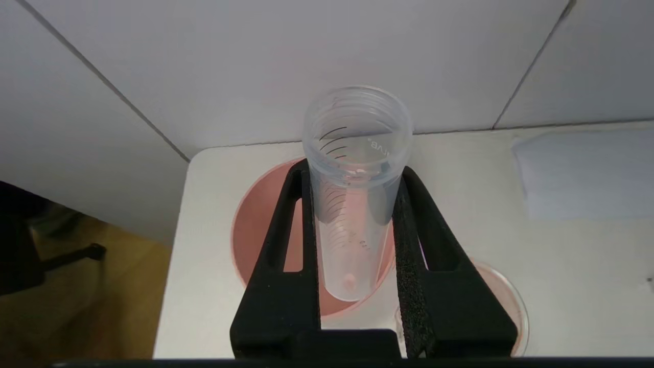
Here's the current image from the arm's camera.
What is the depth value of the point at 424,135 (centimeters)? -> Approximately 40.7 centimeters.
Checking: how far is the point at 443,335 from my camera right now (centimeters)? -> Depth: 6.4 centimeters.
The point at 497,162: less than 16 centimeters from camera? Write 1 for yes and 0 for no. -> 0
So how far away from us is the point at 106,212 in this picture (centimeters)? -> Somewhere near 76.1 centimeters.
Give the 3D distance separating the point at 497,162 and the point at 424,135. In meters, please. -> 0.088 meters or so.
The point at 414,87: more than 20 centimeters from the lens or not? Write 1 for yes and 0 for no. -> 1
